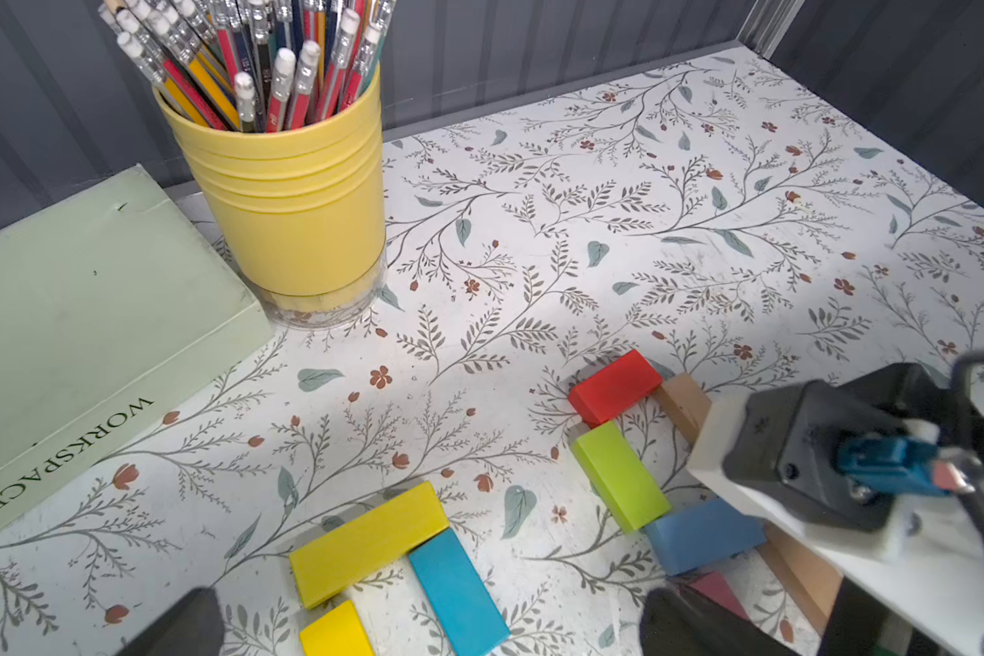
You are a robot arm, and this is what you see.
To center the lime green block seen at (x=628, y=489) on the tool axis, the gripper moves 12 centimetres right and 10 centimetres down.
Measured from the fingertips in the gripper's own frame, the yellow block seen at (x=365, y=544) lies 4 centimetres left, 12 centimetres down and 12 centimetres forward.
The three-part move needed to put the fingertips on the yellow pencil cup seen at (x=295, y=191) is 7 centimetres left, 6 centimetres up and 18 centimetres forward.
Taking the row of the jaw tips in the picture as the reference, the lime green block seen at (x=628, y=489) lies above it.
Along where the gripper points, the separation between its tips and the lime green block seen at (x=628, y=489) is 15 centimetres.
